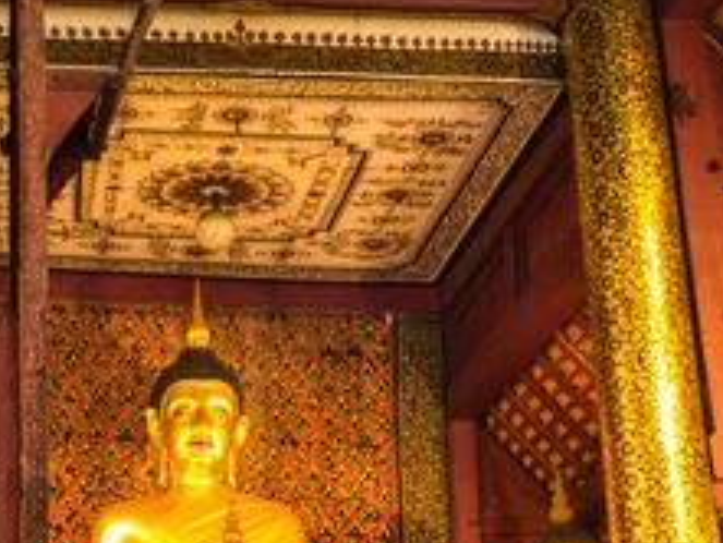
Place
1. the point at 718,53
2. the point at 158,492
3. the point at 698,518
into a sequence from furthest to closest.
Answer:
the point at 158,492 > the point at 718,53 > the point at 698,518

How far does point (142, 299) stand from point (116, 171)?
148cm

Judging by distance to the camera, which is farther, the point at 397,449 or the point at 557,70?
the point at 397,449

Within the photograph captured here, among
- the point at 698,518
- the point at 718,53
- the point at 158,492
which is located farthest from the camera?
the point at 158,492

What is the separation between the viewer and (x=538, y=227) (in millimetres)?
8837

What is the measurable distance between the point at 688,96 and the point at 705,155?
0.27m

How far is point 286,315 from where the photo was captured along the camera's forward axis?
10.2 metres

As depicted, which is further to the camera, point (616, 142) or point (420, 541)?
point (420, 541)

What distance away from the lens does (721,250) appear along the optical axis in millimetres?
7169

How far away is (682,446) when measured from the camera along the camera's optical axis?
21.8 ft

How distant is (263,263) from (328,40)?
2877mm

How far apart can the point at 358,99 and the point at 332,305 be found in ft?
8.40

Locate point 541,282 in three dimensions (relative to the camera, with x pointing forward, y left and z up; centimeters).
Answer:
(855, -84, -5)

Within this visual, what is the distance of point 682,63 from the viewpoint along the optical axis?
730cm

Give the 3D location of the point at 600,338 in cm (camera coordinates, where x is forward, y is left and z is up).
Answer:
(697, -91, -26)

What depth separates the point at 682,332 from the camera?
22.5 feet

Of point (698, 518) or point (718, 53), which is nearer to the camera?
point (698, 518)

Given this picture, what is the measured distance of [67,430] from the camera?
9.72 m

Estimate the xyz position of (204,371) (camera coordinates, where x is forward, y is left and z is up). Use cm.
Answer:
(935, 83, -53)

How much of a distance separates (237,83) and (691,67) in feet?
6.15

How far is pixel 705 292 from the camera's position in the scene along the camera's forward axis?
7058mm

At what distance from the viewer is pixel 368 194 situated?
9193mm

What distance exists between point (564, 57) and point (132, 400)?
139 inches
